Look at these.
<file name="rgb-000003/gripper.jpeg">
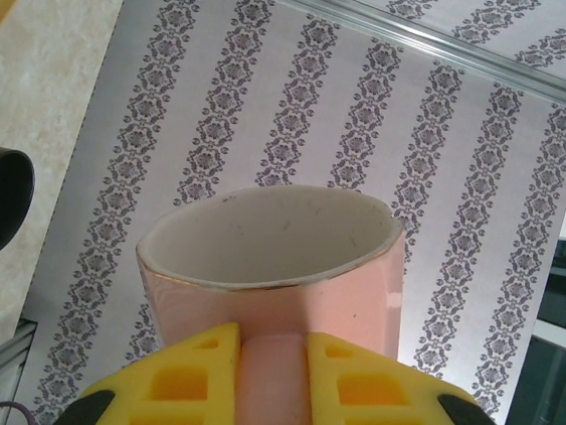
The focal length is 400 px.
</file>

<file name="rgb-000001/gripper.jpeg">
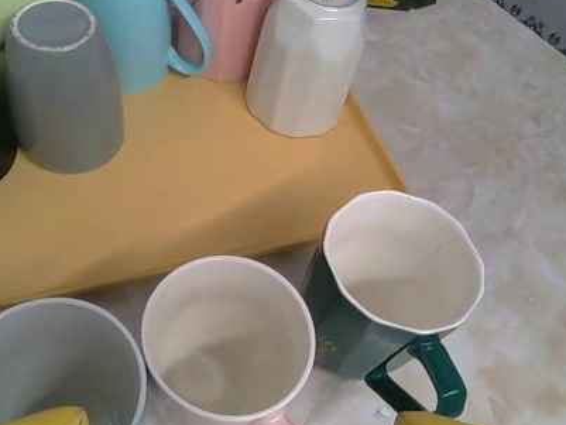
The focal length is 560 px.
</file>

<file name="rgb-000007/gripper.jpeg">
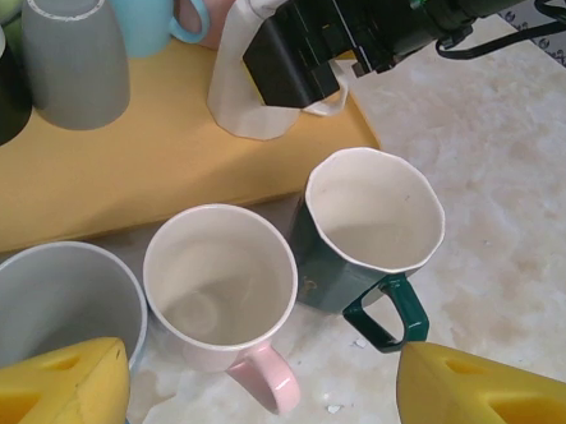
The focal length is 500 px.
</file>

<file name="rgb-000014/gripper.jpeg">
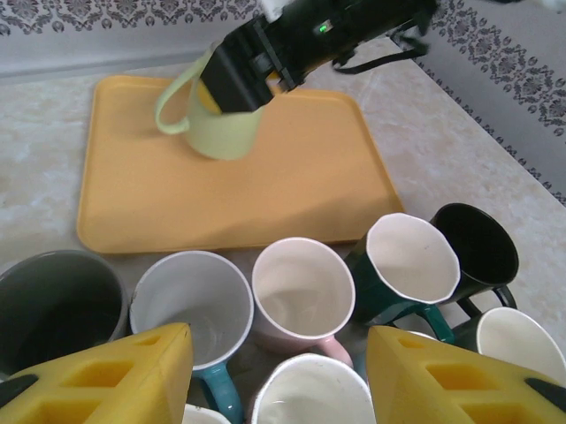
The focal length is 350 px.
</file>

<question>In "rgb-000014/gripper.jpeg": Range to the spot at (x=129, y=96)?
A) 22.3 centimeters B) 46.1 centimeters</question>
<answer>B</answer>
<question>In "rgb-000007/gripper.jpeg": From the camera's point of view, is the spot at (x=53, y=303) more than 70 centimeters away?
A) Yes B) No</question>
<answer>B</answer>
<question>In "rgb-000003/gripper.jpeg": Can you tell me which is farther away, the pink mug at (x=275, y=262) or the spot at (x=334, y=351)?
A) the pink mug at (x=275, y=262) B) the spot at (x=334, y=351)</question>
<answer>A</answer>
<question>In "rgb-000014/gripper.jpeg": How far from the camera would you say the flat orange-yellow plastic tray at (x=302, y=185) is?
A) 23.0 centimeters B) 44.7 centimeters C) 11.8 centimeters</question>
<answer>B</answer>
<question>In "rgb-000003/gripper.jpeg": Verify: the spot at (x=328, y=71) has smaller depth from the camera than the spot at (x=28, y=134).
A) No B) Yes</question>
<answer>A</answer>
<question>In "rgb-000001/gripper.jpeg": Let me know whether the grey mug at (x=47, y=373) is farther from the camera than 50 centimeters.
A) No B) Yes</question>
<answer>A</answer>
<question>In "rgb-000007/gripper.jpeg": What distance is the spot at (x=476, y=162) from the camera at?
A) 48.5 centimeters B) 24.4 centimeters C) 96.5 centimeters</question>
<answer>A</answer>
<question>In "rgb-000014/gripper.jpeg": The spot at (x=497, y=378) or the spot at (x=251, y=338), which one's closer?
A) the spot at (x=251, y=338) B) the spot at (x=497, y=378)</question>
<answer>B</answer>
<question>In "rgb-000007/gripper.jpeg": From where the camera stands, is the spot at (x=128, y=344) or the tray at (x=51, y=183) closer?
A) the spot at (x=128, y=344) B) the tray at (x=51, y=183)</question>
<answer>A</answer>
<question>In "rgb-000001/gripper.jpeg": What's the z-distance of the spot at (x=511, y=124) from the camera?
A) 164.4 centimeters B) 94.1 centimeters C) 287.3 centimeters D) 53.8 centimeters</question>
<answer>D</answer>
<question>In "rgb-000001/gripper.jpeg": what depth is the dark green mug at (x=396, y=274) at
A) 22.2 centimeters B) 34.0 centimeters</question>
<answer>B</answer>
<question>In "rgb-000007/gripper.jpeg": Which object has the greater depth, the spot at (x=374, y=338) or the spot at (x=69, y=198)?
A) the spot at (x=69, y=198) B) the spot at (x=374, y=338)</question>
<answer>A</answer>
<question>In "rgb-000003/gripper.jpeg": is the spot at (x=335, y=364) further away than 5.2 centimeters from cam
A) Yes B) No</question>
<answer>A</answer>
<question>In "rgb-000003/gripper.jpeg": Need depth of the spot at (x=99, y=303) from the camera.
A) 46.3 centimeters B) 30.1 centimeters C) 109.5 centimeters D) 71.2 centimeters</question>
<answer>D</answer>
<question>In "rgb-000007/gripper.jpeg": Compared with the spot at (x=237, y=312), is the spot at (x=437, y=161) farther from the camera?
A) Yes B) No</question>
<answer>A</answer>
